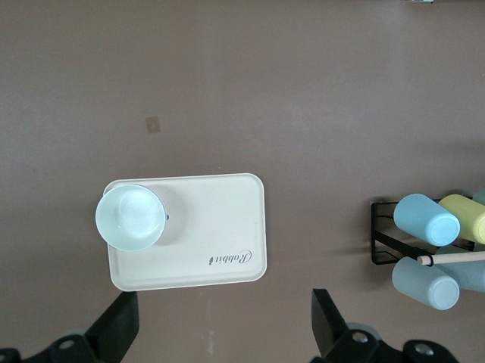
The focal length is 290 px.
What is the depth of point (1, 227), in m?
0.55
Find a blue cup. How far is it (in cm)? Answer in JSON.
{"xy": [420, 215], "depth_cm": 48.6}
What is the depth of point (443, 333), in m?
0.66
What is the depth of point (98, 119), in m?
0.55
